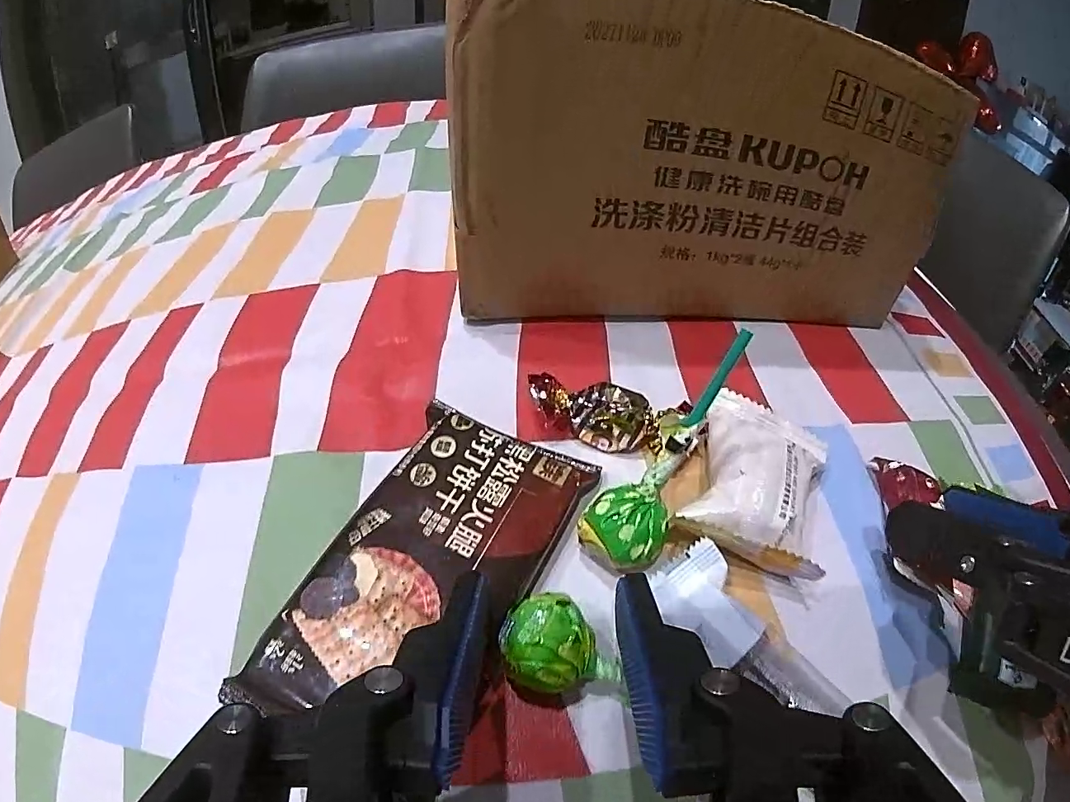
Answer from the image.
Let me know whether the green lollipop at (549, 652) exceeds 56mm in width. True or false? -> False.
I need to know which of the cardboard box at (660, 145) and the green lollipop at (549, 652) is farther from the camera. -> The cardboard box.
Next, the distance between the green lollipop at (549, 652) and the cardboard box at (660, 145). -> 0.168m.
